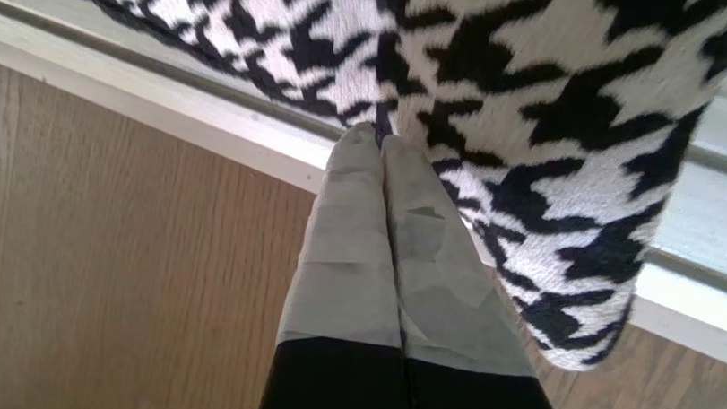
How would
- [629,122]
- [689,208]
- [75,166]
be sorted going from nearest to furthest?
[629,122]
[689,208]
[75,166]

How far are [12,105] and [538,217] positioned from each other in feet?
1.20

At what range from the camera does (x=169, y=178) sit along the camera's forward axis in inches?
13.49

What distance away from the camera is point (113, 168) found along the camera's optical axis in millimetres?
352

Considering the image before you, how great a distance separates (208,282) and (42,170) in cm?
13.9

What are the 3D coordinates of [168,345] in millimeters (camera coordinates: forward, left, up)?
(392, 135, -97)

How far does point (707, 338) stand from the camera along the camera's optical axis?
287mm

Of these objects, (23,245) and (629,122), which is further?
(23,245)

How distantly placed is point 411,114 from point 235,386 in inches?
12.04

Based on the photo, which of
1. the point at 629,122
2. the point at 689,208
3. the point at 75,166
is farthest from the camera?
the point at 75,166

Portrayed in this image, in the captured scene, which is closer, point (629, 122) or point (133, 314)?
point (629, 122)

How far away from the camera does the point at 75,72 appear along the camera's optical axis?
0.33m

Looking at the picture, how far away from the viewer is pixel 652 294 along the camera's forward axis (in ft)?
0.92

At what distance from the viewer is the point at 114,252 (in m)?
0.38

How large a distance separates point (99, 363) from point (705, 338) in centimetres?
39.0

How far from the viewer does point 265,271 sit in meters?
0.34

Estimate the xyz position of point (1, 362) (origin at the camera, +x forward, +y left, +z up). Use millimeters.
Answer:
(459, 300, -131)

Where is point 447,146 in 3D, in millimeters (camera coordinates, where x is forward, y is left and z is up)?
(131, -19, 13)

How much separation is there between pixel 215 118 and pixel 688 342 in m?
0.27

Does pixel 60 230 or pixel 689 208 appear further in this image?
pixel 60 230

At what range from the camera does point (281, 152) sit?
0.31 meters

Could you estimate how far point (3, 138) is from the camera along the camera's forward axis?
37.4 cm

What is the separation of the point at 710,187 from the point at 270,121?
20.5 centimetres
